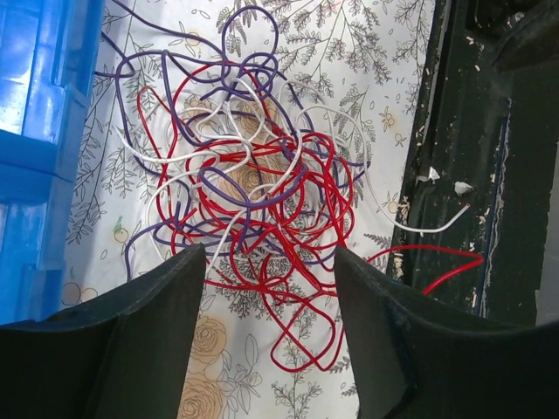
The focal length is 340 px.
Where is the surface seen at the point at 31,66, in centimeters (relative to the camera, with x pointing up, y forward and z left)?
(6.4, 14.8, 10.5)

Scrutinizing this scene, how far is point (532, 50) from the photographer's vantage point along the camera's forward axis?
3.35 inches

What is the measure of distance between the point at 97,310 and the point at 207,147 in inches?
6.19

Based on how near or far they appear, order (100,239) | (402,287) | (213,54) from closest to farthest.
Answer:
(402,287)
(100,239)
(213,54)

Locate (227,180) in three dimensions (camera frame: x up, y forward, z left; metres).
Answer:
(0.020, 0.214, 0.028)

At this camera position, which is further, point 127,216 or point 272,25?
point 272,25

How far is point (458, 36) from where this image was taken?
0.274m

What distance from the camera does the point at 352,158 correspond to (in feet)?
0.796

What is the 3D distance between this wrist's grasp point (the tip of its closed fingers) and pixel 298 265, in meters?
0.082

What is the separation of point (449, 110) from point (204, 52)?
7.57 inches

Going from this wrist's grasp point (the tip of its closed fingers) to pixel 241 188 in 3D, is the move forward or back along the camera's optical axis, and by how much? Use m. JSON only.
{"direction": "forward", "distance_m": 0.069}

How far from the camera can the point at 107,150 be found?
0.203m

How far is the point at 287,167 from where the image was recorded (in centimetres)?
23.0

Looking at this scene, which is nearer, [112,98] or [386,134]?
[112,98]

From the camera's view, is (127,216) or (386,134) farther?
(386,134)

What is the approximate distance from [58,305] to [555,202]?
1.220ft

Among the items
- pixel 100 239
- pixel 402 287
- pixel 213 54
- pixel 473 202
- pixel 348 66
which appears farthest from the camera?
pixel 473 202

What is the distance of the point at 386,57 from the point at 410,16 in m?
0.042

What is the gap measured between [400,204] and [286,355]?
135mm

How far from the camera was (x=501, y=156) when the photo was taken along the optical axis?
27.7 cm

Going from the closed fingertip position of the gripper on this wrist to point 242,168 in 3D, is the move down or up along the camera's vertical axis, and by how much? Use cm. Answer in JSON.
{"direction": "up", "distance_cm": 4.7}

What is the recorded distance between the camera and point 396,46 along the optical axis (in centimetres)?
25.6

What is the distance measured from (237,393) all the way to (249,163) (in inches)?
5.72

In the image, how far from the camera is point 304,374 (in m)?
0.227

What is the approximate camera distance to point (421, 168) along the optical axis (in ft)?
0.861

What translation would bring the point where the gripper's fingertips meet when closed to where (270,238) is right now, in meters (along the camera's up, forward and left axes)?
(0.001, 0.076, 0.000)

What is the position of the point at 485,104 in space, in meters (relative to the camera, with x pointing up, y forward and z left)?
(0.089, 0.277, -0.174)
